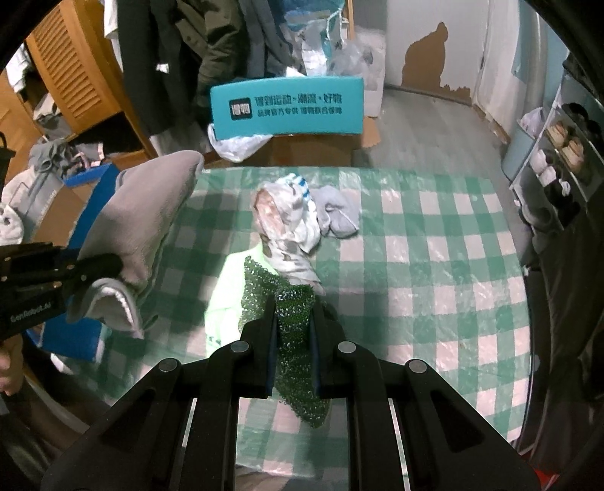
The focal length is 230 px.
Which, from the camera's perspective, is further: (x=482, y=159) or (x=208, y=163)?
(x=482, y=159)

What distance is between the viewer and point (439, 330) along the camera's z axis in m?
0.219

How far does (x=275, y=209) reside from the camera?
0.242 meters

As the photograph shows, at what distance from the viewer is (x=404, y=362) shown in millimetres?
211

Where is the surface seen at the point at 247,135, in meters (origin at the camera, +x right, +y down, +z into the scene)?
(-0.104, -0.252, 0.494)

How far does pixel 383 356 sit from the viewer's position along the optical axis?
219 millimetres

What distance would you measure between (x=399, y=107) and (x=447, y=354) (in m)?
1.326

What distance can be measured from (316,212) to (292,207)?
0.051 meters

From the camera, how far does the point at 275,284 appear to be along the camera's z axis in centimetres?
13.5

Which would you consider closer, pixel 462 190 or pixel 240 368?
pixel 240 368

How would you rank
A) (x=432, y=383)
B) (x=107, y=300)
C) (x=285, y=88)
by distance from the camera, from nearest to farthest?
(x=432, y=383), (x=107, y=300), (x=285, y=88)

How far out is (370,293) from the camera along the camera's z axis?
0.259m

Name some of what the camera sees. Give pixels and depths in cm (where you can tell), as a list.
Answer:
- sparkly green knitted cloth (291, 302): 10.7 cm
- checked tablecloth (434, 242): 27.0 cm
- shoe rack (562, 155)
- pale green sheet (230, 295): 27.3 cm
- grey sock (338, 214): 26.7 cm

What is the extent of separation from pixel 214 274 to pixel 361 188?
233mm

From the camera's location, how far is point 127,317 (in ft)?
0.478

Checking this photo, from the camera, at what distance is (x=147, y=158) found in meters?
0.774

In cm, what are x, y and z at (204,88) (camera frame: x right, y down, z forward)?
(-19.9, -35.3, 41.5)

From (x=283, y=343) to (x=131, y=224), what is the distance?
0.154m
